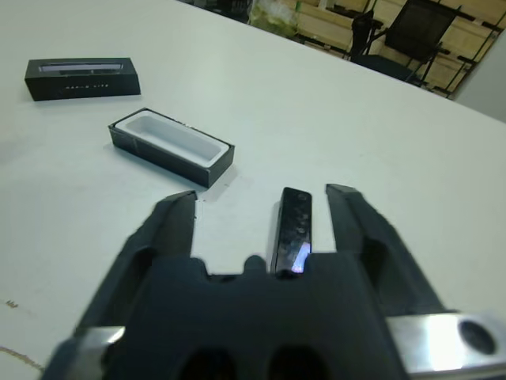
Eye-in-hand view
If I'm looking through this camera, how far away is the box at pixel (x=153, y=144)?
Approximately 20.7 centimetres.
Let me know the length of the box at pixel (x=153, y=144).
Best guess, 11.1 centimetres.
